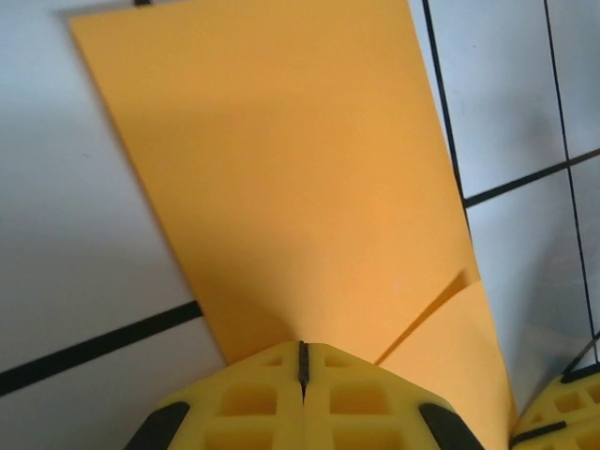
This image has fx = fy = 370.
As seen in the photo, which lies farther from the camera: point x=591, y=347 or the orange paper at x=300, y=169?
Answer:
Of the two, point x=591, y=347 and the orange paper at x=300, y=169, the farther is point x=591, y=347.
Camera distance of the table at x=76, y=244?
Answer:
The camera sees the table at x=76, y=244 at a depth of 7 cm.
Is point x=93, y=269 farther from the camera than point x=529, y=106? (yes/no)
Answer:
no
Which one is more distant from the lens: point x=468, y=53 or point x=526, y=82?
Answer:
Looking at point x=468, y=53 and point x=526, y=82, the one further back is point x=526, y=82.
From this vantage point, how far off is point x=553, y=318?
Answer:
The range from the camera to point x=553, y=318 is 18 cm.
